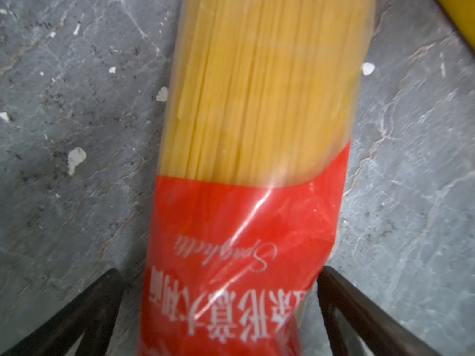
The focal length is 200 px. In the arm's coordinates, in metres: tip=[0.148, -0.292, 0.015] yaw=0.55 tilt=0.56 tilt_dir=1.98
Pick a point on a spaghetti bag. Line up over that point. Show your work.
Spaghetti bag: at (265, 83)
Where the gripper would land: (220, 280)
Error right in the picture ≈ 0.014 m
Error up in the picture ≈ 0.078 m
Picture right, in the arm's axes = (cos(yaw), sin(yaw)) = (cos(0.55), sin(0.55)) = (0.853, 0.523)
Picture up, in the arm's axes = (-sin(yaw), cos(yaw)) = (-0.523, 0.853)
Move = error right × picture right + error up × picture up = 0.014 × (0.853, 0.523) + 0.078 × (-0.523, 0.853) = (-0.029, 0.074) m
Target = tip + move = (0.148, -0.292) + (-0.029, 0.074) = (0.119, -0.218) m
Length of the move = √((-0.029)² + 0.074²) = 0.079 m
Lined up before moving (within 0.02 m)? 0.079 ≥ 0.02, so no
